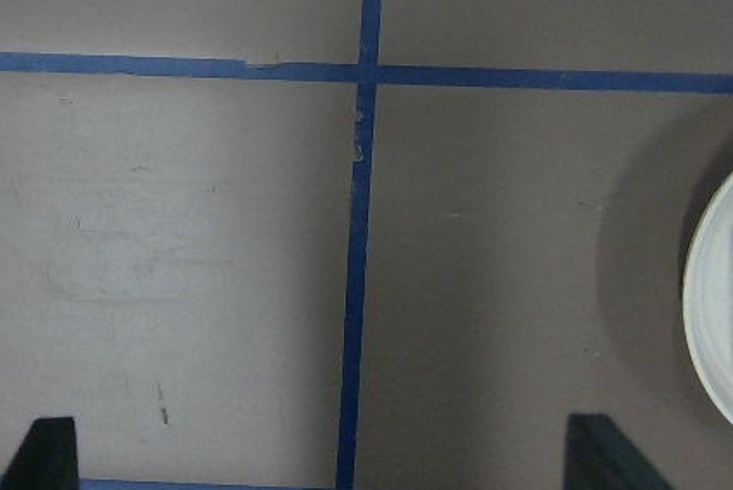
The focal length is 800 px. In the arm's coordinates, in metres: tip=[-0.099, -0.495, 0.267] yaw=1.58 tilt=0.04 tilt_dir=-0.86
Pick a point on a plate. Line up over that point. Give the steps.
Plate: pixel (725, 267)
Where the gripper would land: (291, 187)
Gap right in the picture ~ 0.230 m
Gap up in the picture ~ -0.042 m
Picture right, in the arm's axes = (cos(yaw), sin(yaw)) = (cos(1.58), sin(1.58)) = (-0.009, 1.000)
Picture up, in the arm's axes = (-sin(yaw), cos(yaw)) = (-1.000, -0.009)
Move = gap right * picture right + gap up * picture up = 0.230 * (-0.009, 1.000) + (-0.042) * (-1.000, -0.009) = (0.040, 0.230) m
Goal = tip + move = (-0.099, -0.495) + (0.040, 0.230) = (-0.059, -0.265) m
Length of the move = sqrt(0.040**2 + 0.230**2) = 0.233 m
Lined up before the move (within 0.02 m)? 0.233 >= 0.02, so no
